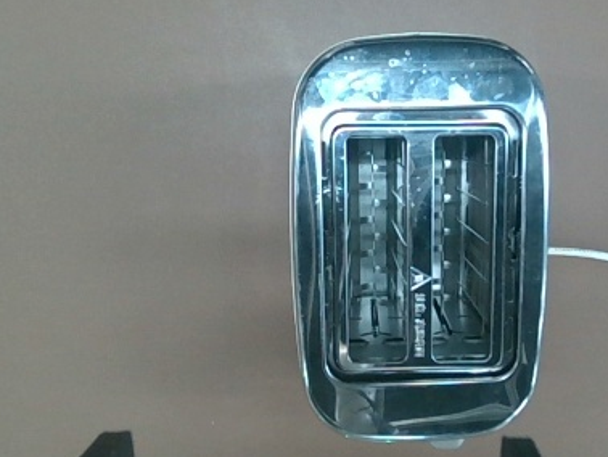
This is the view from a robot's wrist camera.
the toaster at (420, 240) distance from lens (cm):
37
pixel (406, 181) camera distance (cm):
37
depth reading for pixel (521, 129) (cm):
36
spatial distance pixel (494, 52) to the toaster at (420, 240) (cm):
12
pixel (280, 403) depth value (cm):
58
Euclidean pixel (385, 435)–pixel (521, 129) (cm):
21
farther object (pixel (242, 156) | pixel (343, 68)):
pixel (242, 156)
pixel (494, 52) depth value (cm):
35
